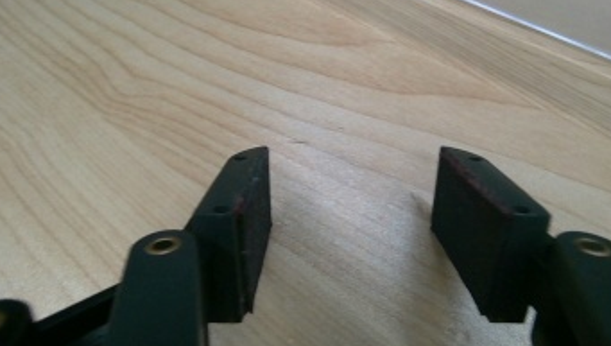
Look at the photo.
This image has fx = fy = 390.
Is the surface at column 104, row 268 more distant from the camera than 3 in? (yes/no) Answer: yes
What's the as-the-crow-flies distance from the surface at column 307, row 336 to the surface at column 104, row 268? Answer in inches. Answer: 2.5 in or so.
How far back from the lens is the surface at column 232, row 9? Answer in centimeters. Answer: Close to 16.7 cm.
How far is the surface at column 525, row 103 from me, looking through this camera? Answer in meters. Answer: The depth is 0.135 m.
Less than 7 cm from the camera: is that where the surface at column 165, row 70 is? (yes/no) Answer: no
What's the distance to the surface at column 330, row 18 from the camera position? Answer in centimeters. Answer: Its depth is about 16.1 cm.
